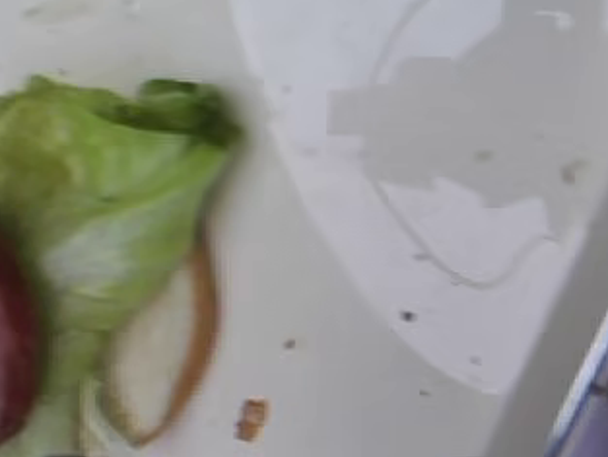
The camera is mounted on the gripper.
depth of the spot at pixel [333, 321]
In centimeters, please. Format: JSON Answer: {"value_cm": 23.4}
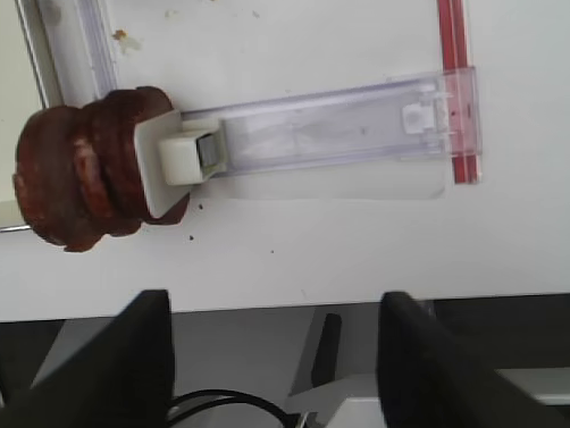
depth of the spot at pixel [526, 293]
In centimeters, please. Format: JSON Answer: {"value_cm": 26.6}
